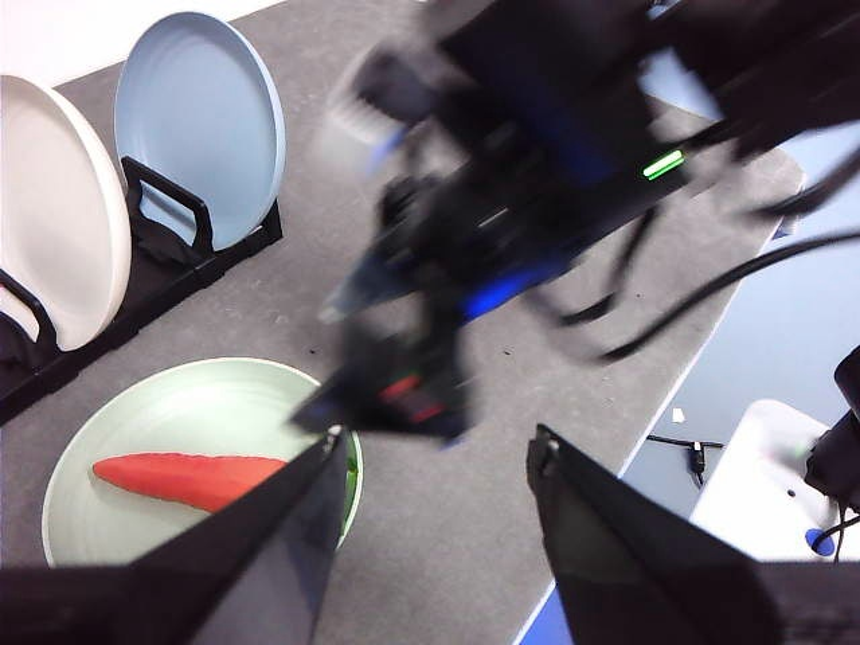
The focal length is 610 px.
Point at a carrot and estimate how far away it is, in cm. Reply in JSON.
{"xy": [188, 476], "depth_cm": 39.5}
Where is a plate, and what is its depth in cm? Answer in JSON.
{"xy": [202, 405], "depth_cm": 45.5}
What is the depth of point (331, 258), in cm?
57.4
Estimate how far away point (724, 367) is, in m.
1.403
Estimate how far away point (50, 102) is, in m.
0.419
